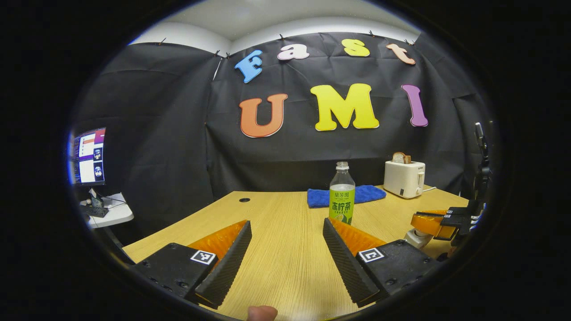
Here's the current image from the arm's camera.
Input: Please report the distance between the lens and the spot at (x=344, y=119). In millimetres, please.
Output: roughly 600 mm
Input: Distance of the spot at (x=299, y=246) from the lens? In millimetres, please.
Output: roughly 257 mm
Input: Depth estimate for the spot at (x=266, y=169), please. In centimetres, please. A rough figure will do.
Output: roughly 72 cm
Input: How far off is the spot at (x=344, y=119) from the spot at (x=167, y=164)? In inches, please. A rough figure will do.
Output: roughly 37 in
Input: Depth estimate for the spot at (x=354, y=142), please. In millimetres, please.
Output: roughly 594 mm
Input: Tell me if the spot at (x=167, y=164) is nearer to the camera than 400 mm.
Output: no
